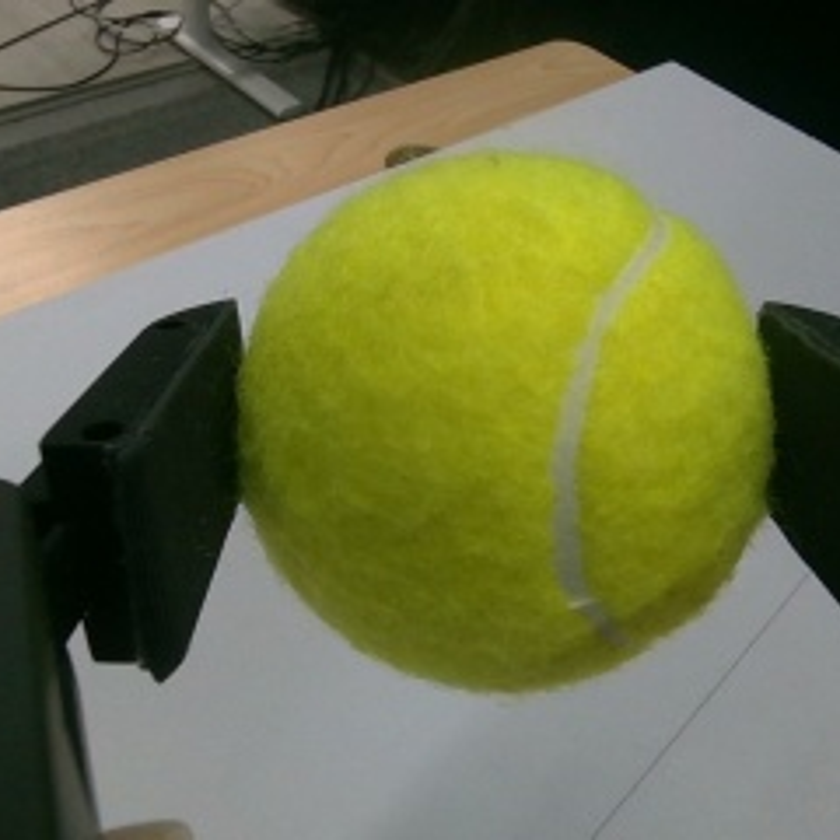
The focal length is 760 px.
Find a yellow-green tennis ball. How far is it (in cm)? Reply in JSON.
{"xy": [505, 411], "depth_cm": 7.9}
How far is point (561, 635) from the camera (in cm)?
8.7
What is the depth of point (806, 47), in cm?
96.0
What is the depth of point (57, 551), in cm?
7.5
